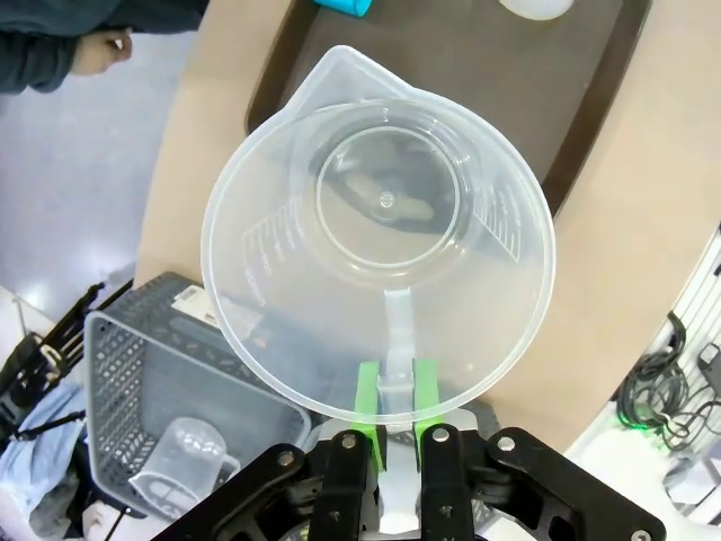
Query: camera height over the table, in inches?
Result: 14.8 inches.
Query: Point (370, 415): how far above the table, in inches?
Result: 11.3 inches.
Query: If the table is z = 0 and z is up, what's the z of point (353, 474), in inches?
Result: 12.3 inches.
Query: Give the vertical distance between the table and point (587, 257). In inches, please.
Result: 0.0 inches.
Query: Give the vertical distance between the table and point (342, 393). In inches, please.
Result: 10.6 inches.
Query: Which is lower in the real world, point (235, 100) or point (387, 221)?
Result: Point (235, 100).
